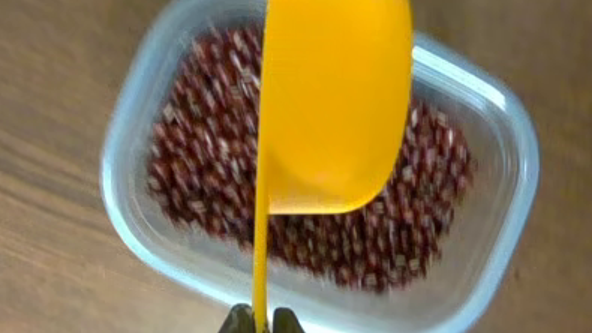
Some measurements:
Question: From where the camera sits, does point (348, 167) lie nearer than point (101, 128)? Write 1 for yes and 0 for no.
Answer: 1

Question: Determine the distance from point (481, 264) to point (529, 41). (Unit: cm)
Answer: The distance is about 14.4 cm.

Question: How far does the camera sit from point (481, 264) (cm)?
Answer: The depth is 19.8 cm.

